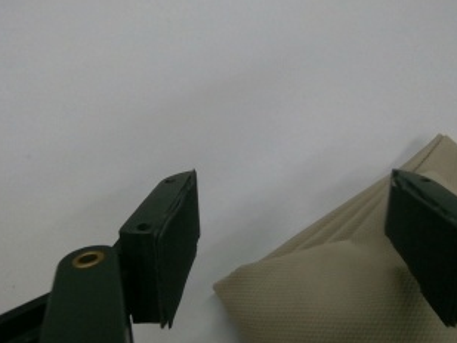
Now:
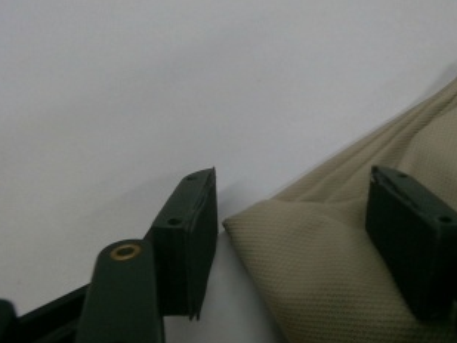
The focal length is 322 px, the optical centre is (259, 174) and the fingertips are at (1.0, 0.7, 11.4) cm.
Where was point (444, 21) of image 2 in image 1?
[408, 102]
